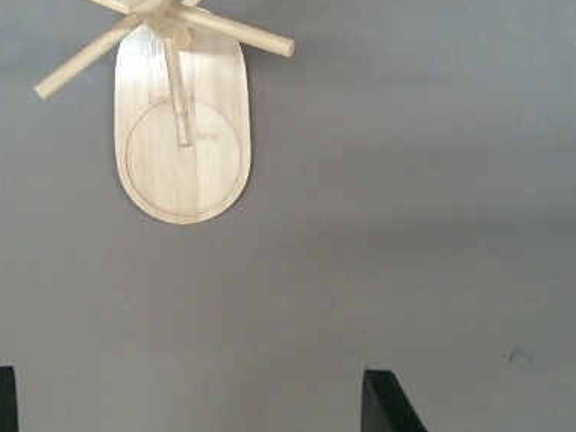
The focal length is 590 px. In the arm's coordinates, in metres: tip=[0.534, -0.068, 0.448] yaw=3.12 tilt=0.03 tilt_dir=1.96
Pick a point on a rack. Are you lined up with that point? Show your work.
Rack: at (178, 102)
Spot straight below the gripper: (212, 194)
Gap right in the image ≈ -0.020 m
Gap up in the image ≈ 0.091 m
Image right, in the arm's axes = (cos(yaw), sin(yaw)) = (cos(3.12), sin(3.12)) = (-1.000, 0.022)
Image up, in the arm's axes = (-sin(yaw), cos(yaw)) = (-0.022, -1.000)
Move = gap right × image right + gap up × image up = -0.020 × (-1.000, 0.022) + 0.091 × (-0.022, -1.000) = (0.018, -0.091) m
Target = tip + move = (0.534, -0.068) + (0.018, -0.091) = (0.552, -0.159) m
Length of the move = √(0.018² + (-0.091)²) = 0.093 m
Lined up (within 0.02 m)? 0.093 ≥ 0.02, so no
